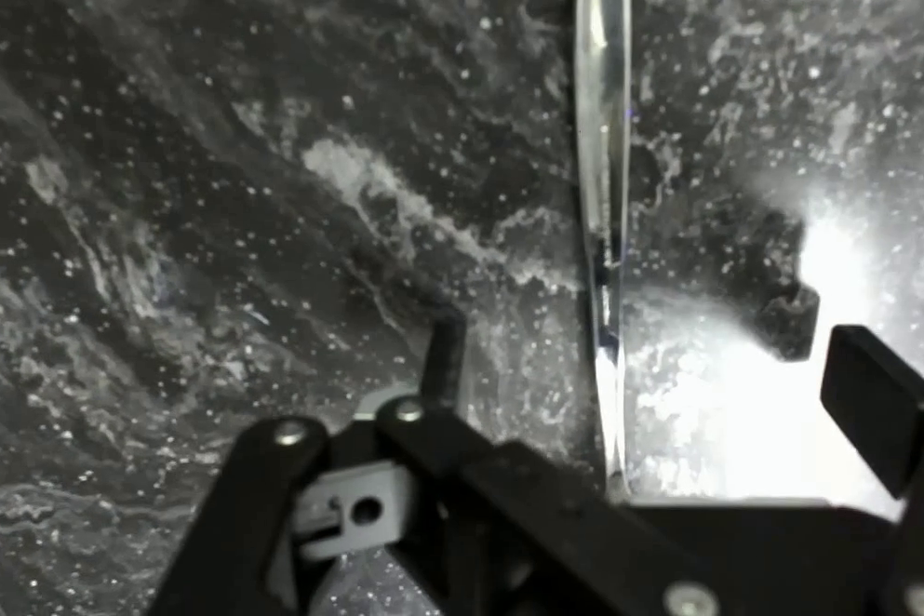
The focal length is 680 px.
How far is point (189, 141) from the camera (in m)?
0.139
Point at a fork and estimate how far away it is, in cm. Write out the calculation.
Position in the image: (607, 217)
Opposite edges: (581, 219), (627, 219)
Size in the image = 627 − 581 = 46 px
Real size ≈ 1.0 cm
Depth = focal length × real size / size in the image = 680 × 1.0 / 46 = 14.8 cm
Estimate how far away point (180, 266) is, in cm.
14.8
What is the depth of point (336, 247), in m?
0.150
